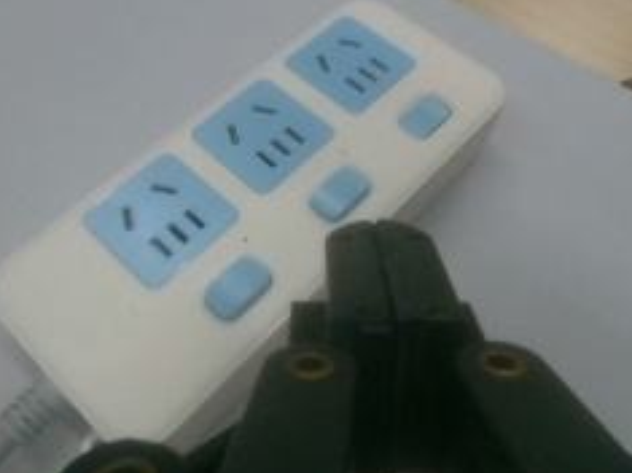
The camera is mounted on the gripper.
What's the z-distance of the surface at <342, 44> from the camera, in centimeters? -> 21 centimeters
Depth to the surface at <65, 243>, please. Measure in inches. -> 7 inches
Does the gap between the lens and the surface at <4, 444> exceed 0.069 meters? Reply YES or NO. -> YES
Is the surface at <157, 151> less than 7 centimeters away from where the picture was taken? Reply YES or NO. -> NO
